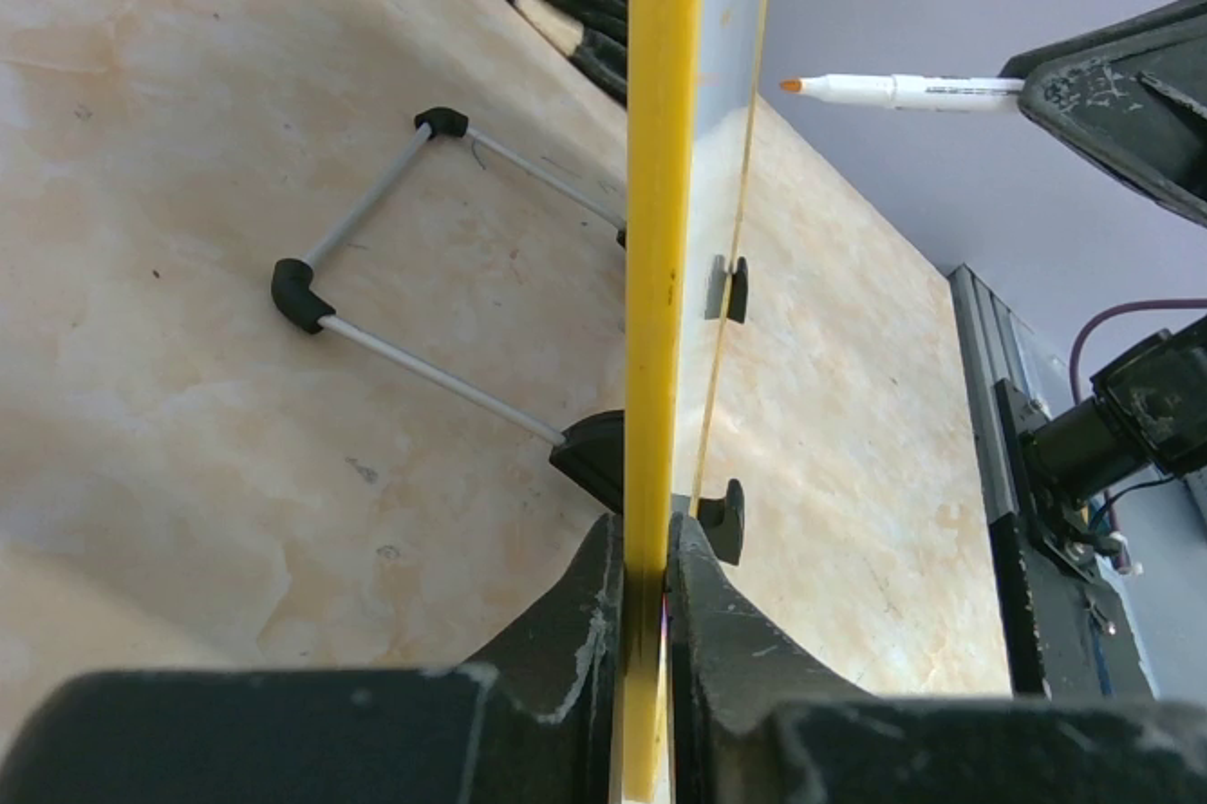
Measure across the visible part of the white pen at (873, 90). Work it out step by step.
Actual size ~ 7.3 cm
Edge pixels: (781, 87), (1017, 96)
Apparent size = sqrt((1017 - 781)**2 + (96 - 87)**2) = 236 px
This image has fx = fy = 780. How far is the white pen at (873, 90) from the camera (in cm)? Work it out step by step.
Distance from the camera = focal length * actual size / apparent size = 780 * 7.3 / 236 = 24.1 cm
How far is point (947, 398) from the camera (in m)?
0.569
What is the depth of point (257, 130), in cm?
27.3
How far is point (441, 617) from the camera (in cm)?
21.4
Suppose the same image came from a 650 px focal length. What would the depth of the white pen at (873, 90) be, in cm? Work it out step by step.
Distance from the camera = focal length * actual size / apparent size = 650 * 7.3 / 236 = 20.1 cm
